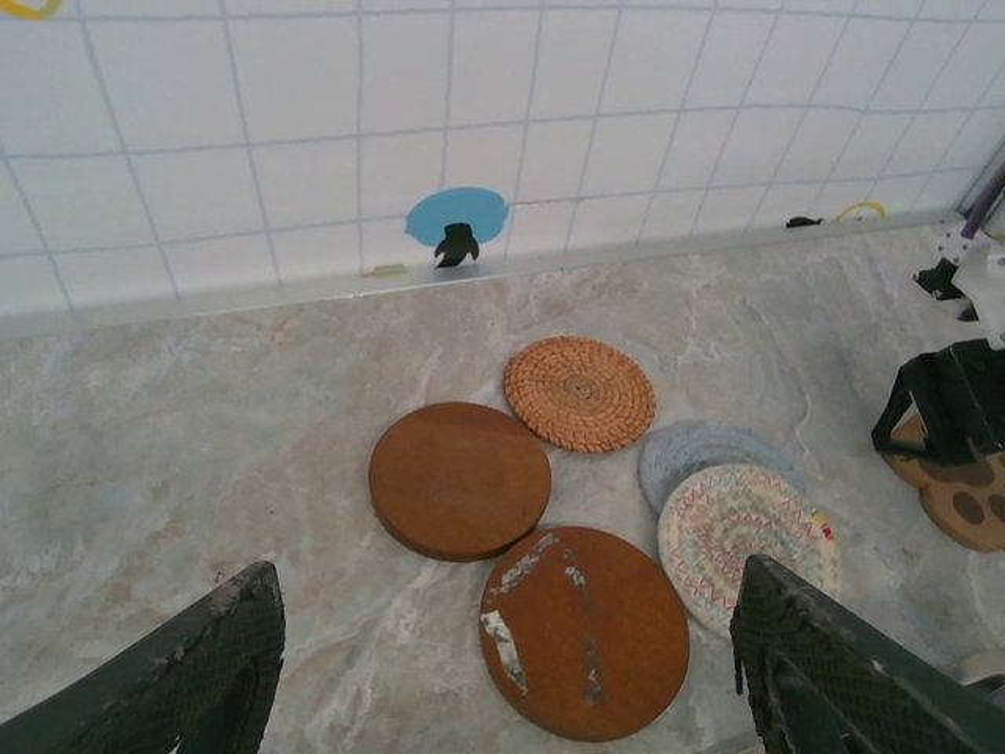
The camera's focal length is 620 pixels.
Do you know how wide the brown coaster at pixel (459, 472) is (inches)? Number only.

4.2

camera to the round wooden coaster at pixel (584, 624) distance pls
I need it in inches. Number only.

12.5

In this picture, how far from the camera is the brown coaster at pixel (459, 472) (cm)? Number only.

37.3

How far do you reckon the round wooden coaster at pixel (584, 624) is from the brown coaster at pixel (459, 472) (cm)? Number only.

11.3

